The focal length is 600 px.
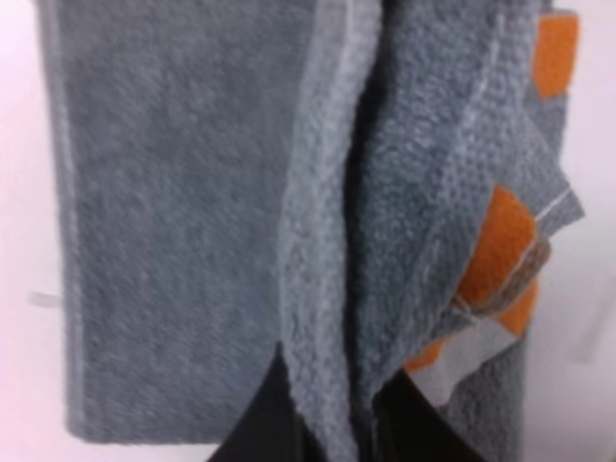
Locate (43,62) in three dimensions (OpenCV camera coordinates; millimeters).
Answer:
(-80, -51, 184)

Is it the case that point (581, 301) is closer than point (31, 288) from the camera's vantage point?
No

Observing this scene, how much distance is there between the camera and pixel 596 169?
0.757 ft

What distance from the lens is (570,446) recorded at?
262 mm

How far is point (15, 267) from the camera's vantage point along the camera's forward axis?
0.20 meters

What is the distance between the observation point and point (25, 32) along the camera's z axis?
18.3cm

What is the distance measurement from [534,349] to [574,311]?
0.02 meters

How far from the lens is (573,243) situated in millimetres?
238

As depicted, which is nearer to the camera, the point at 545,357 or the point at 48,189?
the point at 48,189

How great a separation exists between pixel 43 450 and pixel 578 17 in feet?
0.80

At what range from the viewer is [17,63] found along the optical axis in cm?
18.5

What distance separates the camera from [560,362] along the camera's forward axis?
25.1cm

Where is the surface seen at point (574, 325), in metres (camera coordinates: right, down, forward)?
(0.108, 0.038, 0.248)

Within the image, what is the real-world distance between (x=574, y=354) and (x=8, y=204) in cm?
22.1

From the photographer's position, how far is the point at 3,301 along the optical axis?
0.20m

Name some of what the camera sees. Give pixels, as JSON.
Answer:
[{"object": "towel", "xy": [188, 189]}]
